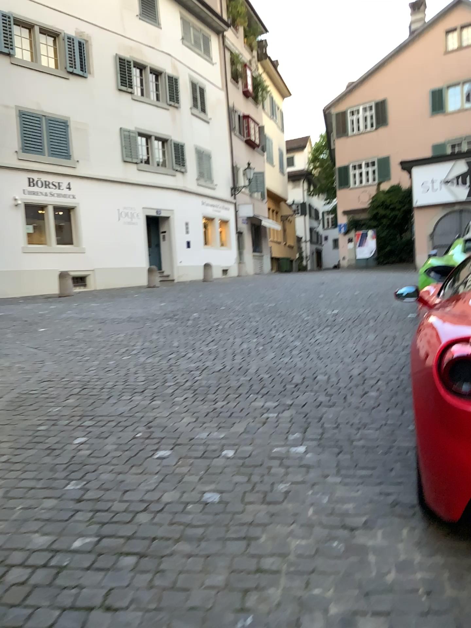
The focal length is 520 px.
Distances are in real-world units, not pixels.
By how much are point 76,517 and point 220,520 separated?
0.73 m

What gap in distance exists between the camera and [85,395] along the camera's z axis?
15.9ft

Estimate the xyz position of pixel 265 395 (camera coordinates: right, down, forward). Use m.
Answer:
(0.27, 0.76, 4.56)

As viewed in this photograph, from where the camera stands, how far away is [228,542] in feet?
7.64

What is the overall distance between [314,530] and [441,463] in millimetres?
734

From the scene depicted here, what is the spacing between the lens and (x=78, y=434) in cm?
385

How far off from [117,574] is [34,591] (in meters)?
0.32

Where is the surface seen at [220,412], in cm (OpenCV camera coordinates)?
(-11, 84, 418)

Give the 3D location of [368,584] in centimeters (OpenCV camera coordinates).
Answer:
(51, 105, 198)

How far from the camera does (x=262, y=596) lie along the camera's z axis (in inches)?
77.0

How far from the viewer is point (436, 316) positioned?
2223 mm

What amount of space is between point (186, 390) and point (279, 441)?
62.3 inches

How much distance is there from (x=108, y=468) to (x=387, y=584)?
1830mm

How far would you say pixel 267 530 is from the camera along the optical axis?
94.6 inches

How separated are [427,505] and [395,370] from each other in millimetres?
2870

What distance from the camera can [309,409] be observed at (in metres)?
4.09

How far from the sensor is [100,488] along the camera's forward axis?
2939 mm

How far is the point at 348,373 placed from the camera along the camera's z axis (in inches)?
197
